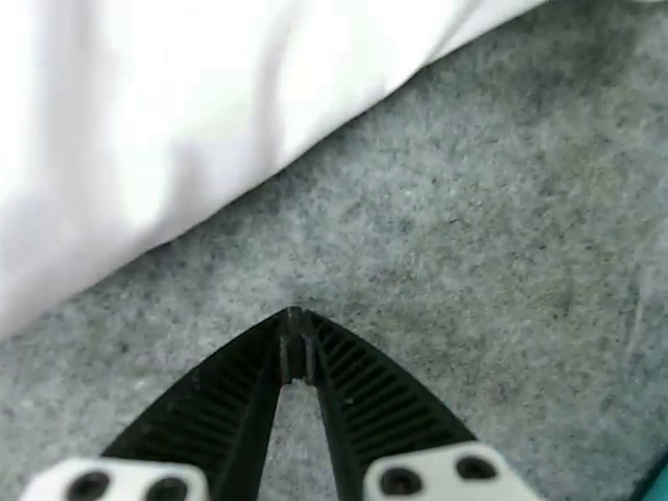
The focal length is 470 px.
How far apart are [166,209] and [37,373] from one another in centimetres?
7.3

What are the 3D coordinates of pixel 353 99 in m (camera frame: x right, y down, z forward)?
(0.006, -0.029, 0.096)

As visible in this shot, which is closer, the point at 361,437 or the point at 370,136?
the point at 361,437

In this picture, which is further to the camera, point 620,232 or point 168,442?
point 620,232

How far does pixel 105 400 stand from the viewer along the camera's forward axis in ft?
0.41

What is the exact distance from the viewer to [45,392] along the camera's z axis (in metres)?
0.12

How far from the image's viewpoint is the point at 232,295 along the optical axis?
4.89 inches

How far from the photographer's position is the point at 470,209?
12.2 centimetres

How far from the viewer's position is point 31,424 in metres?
0.13

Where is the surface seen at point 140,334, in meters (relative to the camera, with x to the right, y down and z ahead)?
(-0.047, 0.023, 0.124)

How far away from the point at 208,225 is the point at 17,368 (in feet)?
0.20

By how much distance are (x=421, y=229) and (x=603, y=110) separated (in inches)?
2.10

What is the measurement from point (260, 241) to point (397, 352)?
4.7 cm

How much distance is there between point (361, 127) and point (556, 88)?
0.05 m

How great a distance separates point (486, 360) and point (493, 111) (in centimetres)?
6.5

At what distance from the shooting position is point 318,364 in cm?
10.6

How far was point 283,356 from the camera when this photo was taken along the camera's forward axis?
11.0cm

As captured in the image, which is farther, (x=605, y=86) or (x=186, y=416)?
(x=605, y=86)

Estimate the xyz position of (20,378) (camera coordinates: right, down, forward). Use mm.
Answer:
(-78, 35, 123)

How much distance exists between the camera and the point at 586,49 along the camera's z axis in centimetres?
11.5

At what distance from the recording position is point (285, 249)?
0.12 meters
